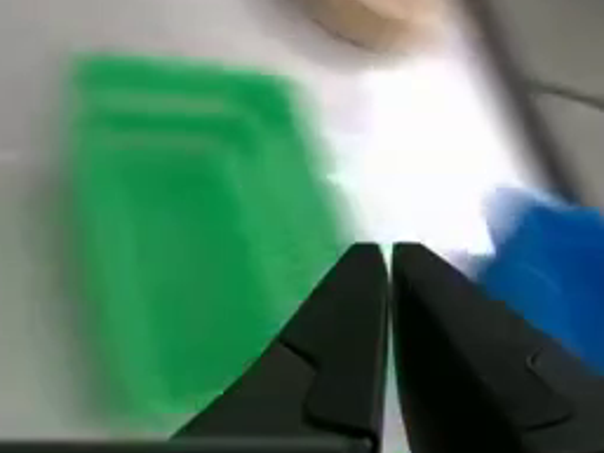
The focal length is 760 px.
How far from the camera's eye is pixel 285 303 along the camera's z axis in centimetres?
35.8

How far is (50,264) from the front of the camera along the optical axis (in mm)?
328

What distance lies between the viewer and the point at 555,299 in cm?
49.2

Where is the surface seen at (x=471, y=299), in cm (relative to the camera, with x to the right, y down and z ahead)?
(1.9, 0.8, 8.7)

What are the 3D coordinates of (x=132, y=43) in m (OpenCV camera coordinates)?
(-0.092, -0.100, 0.416)

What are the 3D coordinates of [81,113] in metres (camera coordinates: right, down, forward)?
(-0.091, -0.047, 0.318)

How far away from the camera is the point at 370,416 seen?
64 millimetres

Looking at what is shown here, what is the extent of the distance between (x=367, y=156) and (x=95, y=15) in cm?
18.0

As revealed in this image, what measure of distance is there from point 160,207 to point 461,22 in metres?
0.366

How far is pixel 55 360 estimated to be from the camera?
12.21 inches

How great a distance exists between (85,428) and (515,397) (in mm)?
265

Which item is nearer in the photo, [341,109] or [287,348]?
[287,348]

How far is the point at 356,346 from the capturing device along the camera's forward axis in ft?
0.249

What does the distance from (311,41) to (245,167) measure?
6.19 inches

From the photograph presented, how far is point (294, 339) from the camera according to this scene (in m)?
0.078

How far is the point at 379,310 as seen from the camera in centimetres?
8.5

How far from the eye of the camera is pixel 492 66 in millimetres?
617

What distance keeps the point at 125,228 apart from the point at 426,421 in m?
0.275

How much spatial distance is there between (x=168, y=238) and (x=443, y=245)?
0.186 metres
